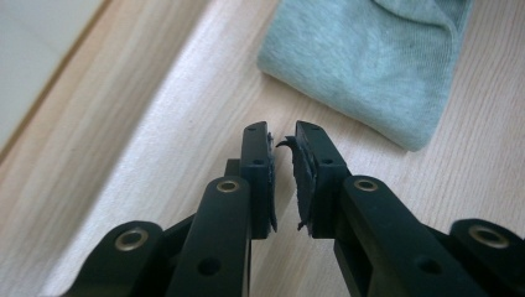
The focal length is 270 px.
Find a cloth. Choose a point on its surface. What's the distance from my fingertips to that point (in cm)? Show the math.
Where the fingertips would meet: at (286, 153), depth ≈ 11.2 cm
Cloth: at (365, 52), depth ≈ 12.1 cm
Ahead = object depth − fingertip depth = 12.1 − 11.2 = 0.9 cm
Right of the fingertips ≈ 3.7 cm
Down from the fingertips ≈ -4.5 cm
Straight-line distance = √(ahead² + right² + down²) = √(0.9² + 3.7² + (-4.5)²) = 5.9 cm
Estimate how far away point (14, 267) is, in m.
0.105
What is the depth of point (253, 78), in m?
0.125
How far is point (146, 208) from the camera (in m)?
0.112
